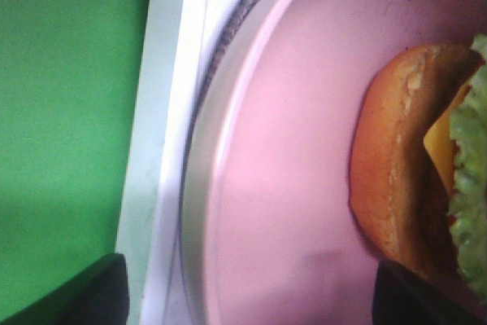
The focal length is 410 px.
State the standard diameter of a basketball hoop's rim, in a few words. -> 18 inches (about 46 cm)
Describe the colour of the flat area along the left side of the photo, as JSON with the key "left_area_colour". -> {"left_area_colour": "green"}
gripper has to go right for the burger seen at 439,163? Reply YES or NO. -> YES
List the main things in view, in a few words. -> pink plate, burger with lettuce and cheese, dark gripper tips
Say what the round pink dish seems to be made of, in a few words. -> smooth plastic or ceramic
Along the gripper's axis, how far is the burger seen at 439,163 ahead of the jaws? Tell me briefly. -> The burger seen at 439,163 is 1.9 centimeters ahead.
